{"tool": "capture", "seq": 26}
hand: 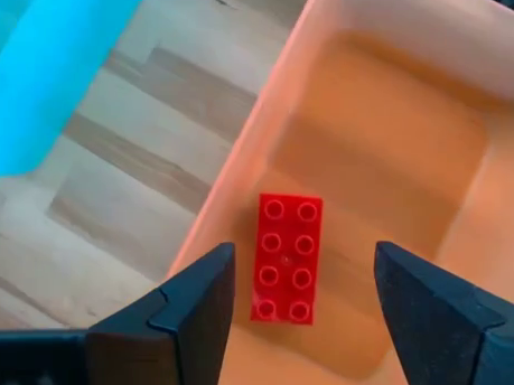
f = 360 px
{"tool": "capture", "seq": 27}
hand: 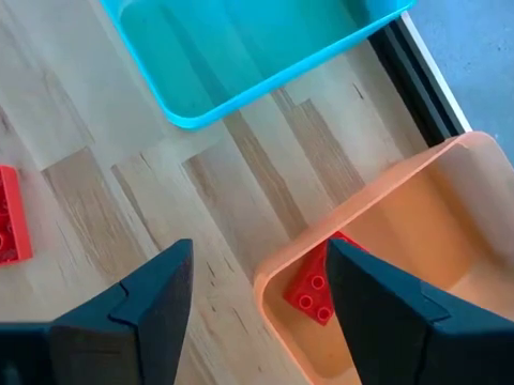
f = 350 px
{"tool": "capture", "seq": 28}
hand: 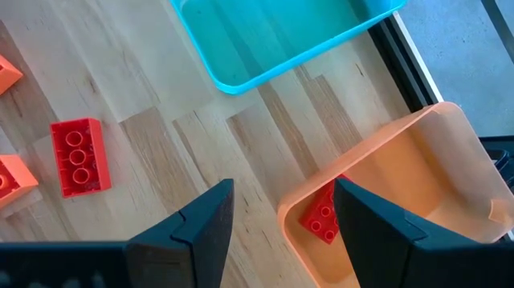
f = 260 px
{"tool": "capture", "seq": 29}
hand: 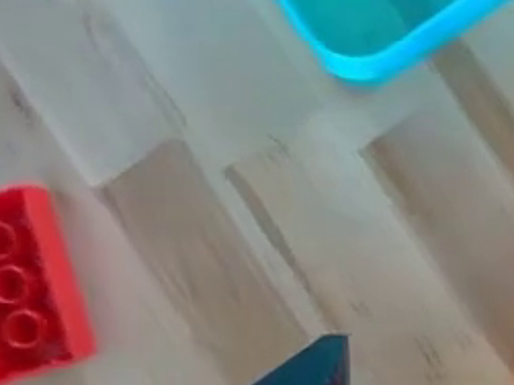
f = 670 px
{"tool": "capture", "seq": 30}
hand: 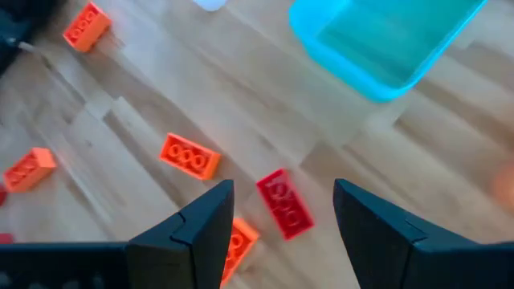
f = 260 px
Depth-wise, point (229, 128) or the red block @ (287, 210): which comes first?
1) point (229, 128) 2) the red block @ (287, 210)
2) the red block @ (287, 210)
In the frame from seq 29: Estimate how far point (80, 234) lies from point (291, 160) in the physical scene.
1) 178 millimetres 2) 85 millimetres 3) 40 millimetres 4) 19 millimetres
2) 85 millimetres
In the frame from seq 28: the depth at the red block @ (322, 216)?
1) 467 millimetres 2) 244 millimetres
2) 244 millimetres
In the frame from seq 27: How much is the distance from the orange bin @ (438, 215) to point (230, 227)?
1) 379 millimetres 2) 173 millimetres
2) 173 millimetres
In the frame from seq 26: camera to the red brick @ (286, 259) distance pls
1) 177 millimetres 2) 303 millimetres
1) 177 millimetres
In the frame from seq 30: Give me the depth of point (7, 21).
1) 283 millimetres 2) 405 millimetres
2) 405 millimetres
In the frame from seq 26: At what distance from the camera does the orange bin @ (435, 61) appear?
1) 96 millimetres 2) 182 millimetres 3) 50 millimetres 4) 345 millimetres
2) 182 millimetres
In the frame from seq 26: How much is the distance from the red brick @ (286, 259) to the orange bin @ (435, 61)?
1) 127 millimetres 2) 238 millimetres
1) 127 millimetres
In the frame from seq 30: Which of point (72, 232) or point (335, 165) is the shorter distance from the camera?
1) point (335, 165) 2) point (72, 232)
1) point (335, 165)
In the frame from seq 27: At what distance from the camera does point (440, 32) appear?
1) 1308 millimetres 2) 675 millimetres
1) 1308 millimetres
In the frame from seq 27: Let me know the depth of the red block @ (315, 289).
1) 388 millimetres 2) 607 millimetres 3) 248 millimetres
3) 248 millimetres
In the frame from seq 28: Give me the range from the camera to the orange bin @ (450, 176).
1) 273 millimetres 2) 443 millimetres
1) 273 millimetres
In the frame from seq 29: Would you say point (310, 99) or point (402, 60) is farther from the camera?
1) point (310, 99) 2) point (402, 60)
1) point (310, 99)
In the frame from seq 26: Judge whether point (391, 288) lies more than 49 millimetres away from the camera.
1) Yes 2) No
1) Yes
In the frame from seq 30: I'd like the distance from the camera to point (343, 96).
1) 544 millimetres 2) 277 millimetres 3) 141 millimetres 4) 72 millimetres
2) 277 millimetres
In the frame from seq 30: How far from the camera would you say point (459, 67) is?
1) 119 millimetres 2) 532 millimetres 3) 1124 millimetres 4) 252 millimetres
4) 252 millimetres
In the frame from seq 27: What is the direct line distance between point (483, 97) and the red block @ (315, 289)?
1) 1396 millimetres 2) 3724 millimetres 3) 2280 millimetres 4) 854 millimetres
1) 1396 millimetres
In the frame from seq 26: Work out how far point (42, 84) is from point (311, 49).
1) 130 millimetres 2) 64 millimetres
1) 130 millimetres
